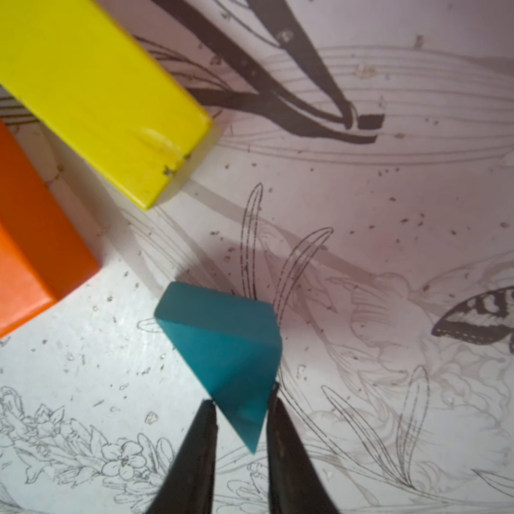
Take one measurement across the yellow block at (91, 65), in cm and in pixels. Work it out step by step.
Physical size ≈ 3.0 cm
Endpoints: (42, 120), (123, 30)
Size in pixels = √((123 - 42)² + (120 - 30)²) = 121 px
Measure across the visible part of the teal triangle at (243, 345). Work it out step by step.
Physical size ≈ 3.1 cm
Endpoints: (198, 378), (276, 322)
Size in pixels = √((276 - 198)² + (378 - 322)²) = 96 px
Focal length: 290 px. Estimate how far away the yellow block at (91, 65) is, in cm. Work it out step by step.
Depth = focal length × physical size / size in pixels = 290 × 3.0 / 121 = 7.2 cm
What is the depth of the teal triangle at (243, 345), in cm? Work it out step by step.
Depth = focal length × physical size / size in pixels = 290 × 3.1 / 96 = 9.4 cm
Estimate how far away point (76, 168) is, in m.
0.105
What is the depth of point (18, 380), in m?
0.126
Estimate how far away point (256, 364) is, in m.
0.090
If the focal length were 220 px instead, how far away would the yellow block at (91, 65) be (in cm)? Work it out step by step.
Depth = focal length × physical size / size in pixels = 220 × 3.0 / 121 = 5.5 cm
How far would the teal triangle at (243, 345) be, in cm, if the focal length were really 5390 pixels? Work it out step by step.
Depth = focal length × physical size / size in pixels = 5390 × 3.1 / 96 = 174.1 cm
